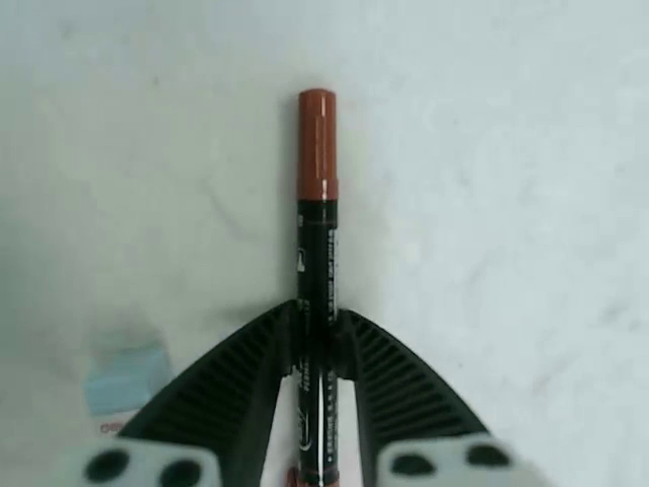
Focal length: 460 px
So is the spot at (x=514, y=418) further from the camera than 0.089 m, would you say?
yes

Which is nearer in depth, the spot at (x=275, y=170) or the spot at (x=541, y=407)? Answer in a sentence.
I'd say the spot at (x=275, y=170).

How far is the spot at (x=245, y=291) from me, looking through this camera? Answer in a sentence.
I'd say 0.134 m.

